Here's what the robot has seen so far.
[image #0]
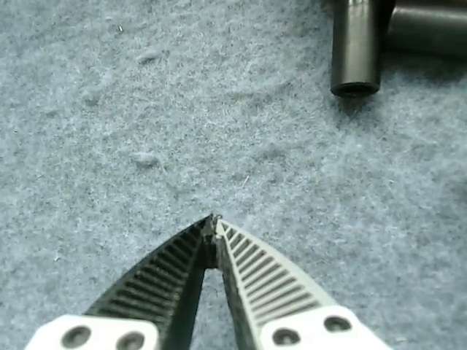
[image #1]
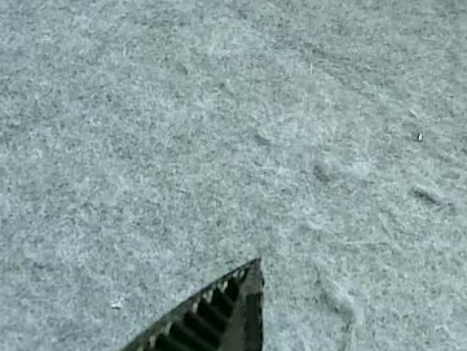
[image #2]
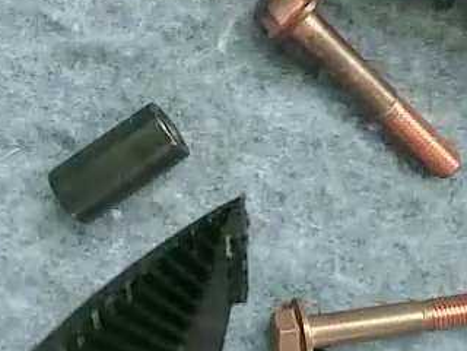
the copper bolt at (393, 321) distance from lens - 8 inches.
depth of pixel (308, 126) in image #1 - 8 inches.
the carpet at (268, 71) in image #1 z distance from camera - 9 inches.
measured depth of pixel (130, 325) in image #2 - 4 inches.
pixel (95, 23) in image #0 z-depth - 7 inches.
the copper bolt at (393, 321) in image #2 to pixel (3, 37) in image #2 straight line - 5 inches.
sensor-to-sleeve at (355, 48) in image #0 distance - 5 inches.
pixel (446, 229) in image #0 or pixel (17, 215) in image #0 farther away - Pixel (17, 215) in image #0.
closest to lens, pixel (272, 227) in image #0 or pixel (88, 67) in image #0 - Pixel (272, 227) in image #0.
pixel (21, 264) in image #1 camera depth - 8 inches.
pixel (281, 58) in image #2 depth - 7 inches.
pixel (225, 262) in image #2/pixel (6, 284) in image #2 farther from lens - Pixel (6, 284) in image #2.
